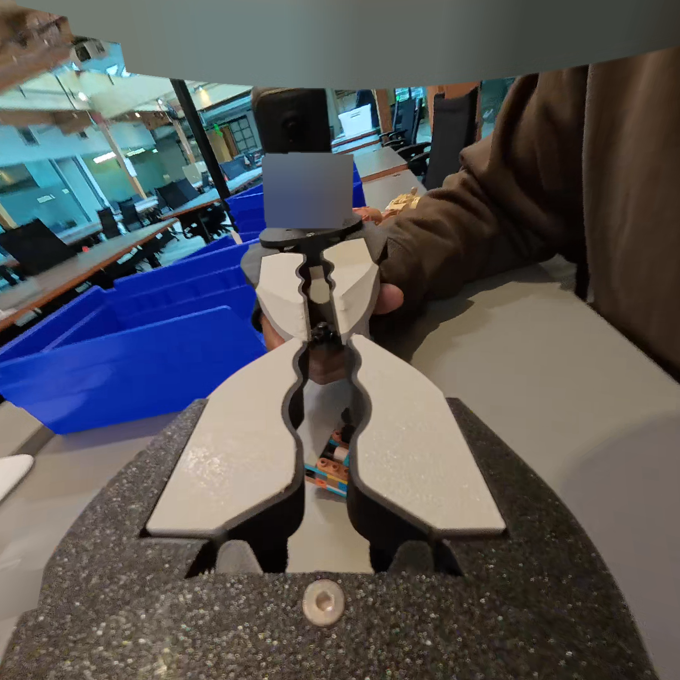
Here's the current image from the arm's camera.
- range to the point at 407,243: 33 cm
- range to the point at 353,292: 17 cm
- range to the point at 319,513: 21 cm
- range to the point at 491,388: 27 cm
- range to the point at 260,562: 19 cm
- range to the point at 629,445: 20 cm
